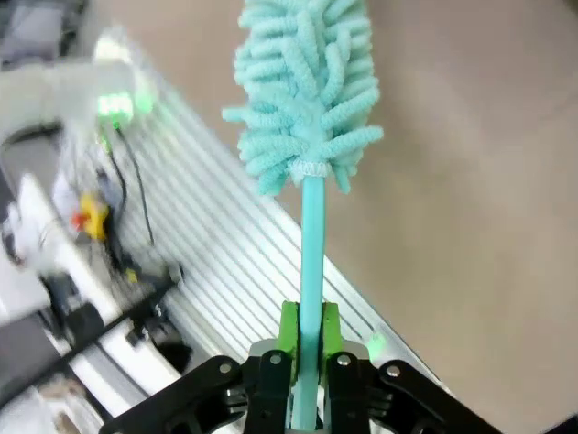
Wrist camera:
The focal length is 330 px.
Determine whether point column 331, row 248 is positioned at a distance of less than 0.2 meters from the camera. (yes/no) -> No.
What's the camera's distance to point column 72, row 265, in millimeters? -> 780 millimeters.
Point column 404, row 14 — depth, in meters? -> 0.269 meters.
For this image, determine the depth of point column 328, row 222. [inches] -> 14.8 inches.
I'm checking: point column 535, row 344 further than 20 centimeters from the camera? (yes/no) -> Yes.
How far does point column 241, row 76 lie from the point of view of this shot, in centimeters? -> 13.0 centimeters.
